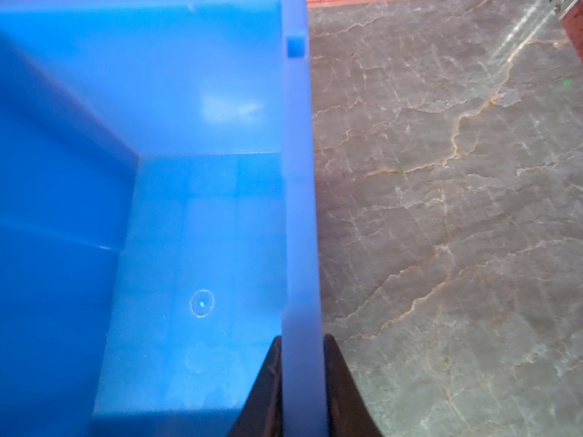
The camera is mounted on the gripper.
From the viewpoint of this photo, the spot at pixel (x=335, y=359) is 79 mm away.
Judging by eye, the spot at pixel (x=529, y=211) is 185 mm from the camera.
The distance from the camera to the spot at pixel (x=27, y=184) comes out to 124 mm.
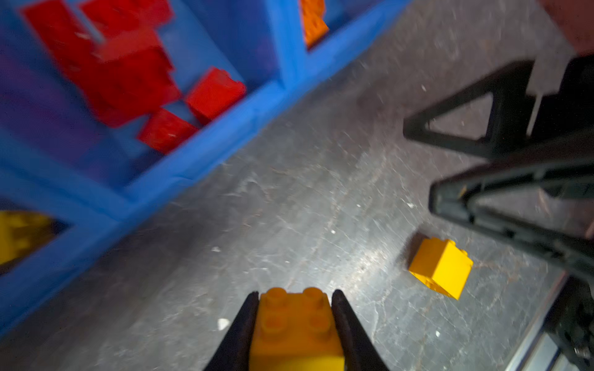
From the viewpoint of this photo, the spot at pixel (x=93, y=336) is 165 mm away.
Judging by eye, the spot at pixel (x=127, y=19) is 179 mm from the camera.
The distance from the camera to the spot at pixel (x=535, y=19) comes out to 316 mm.
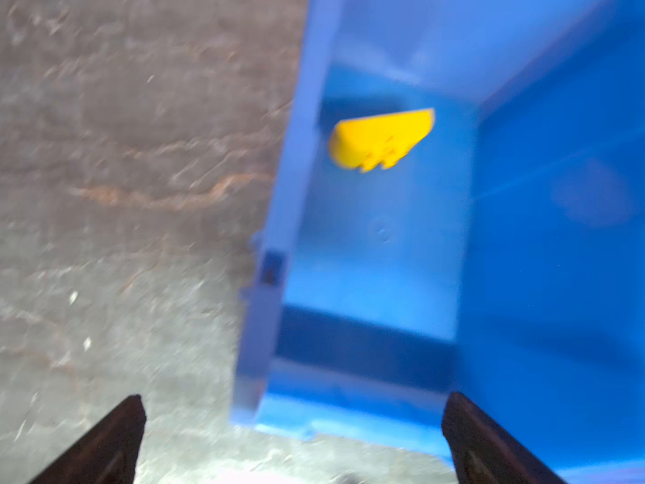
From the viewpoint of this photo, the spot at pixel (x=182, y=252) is 198 mm away.
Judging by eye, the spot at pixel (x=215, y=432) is 188 mm from the camera.
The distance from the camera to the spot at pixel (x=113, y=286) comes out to 187 mm.
